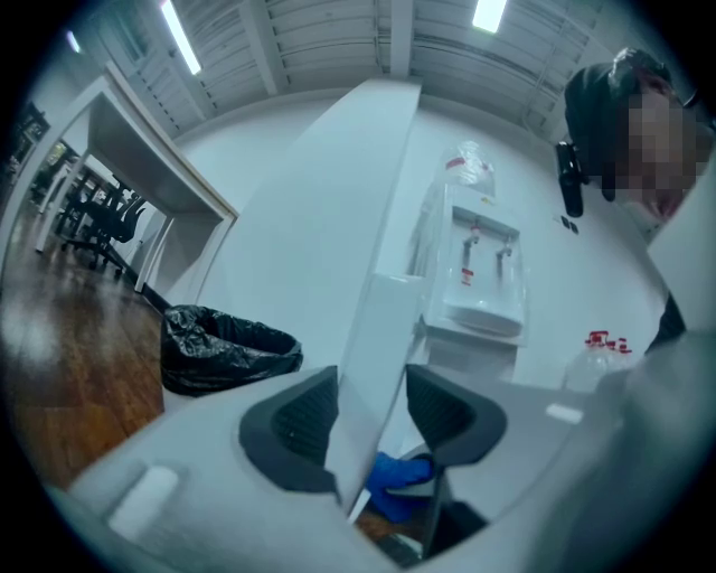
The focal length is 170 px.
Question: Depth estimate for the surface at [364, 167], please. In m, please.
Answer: 0.544 m

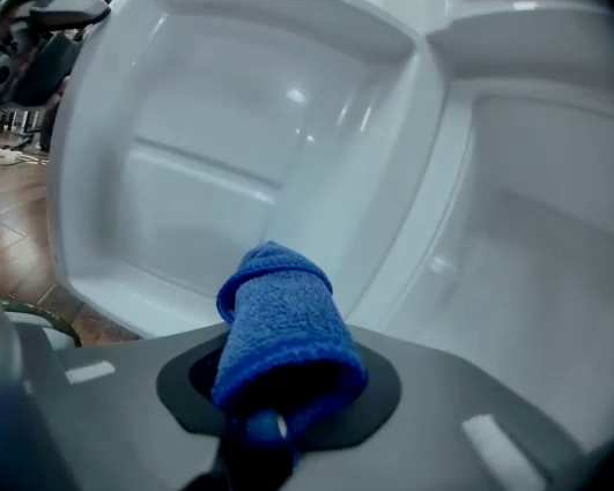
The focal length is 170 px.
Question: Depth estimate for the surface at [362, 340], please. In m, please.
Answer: 0.078 m

